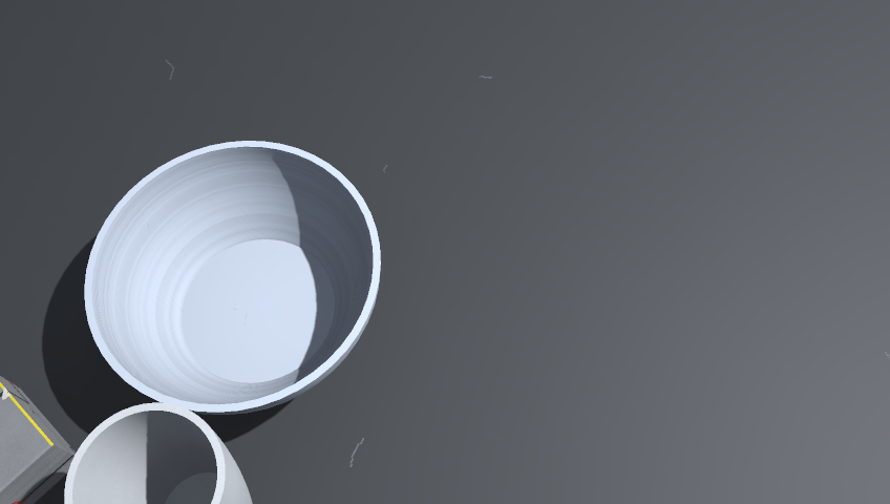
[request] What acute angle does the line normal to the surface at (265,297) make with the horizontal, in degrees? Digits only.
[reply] 90
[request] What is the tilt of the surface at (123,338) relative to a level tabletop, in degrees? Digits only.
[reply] 68
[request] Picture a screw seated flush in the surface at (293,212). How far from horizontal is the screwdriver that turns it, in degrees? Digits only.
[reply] 33
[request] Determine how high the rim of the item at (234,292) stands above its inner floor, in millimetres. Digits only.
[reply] 42
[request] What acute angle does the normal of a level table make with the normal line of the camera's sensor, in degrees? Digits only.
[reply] 25
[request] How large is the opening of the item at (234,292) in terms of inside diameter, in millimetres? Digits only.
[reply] 106
